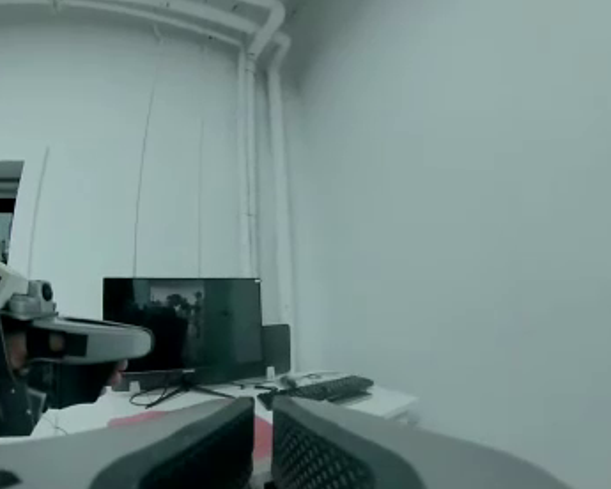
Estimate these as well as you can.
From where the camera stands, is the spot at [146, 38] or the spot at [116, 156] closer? spot at [116, 156]
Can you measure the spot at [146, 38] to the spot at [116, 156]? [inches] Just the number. 36.0
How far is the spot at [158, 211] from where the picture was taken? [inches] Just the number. 45.6
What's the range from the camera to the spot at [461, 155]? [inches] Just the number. 34.5
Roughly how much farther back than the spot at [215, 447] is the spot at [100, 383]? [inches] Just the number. 4.8
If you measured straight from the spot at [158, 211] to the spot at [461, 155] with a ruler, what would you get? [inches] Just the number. 50.3
